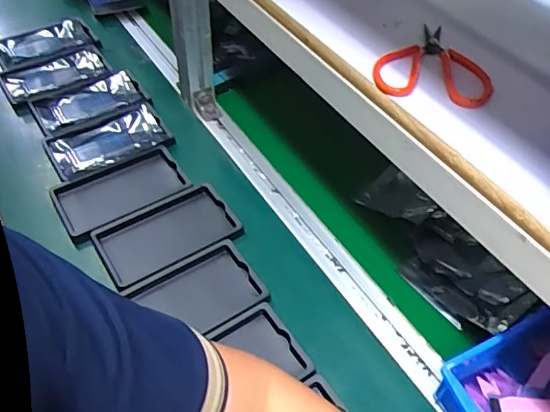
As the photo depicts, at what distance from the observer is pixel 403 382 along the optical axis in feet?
1.662

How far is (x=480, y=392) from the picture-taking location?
497 mm

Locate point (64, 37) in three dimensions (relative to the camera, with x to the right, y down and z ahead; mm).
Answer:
(-348, -278, 842)

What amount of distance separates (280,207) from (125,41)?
43.8 cm

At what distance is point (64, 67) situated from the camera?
0.801 metres

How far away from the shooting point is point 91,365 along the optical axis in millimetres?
254

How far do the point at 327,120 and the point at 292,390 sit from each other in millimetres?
429

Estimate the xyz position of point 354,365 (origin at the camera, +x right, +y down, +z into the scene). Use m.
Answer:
(0.081, 0.162, 0.519)

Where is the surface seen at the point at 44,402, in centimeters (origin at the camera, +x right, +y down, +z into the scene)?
(-10.4, 8.8, 22.9)

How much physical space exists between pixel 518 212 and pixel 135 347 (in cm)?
27.7

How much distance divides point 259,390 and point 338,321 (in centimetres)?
21.4

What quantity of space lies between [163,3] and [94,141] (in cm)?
36.5

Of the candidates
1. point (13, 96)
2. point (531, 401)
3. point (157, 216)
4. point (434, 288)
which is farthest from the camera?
point (13, 96)

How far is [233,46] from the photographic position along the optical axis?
82.8 centimetres

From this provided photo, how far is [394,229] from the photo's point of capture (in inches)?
25.69

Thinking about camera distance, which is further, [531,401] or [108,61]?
[108,61]

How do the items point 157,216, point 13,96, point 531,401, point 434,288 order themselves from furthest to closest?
point 13,96, point 157,216, point 434,288, point 531,401

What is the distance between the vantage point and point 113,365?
266mm

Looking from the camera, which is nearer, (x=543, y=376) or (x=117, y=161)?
(x=543, y=376)

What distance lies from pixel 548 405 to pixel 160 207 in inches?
18.53

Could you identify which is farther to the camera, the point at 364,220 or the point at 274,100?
the point at 274,100

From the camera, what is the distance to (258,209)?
0.655m

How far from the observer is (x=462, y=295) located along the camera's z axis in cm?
56.1
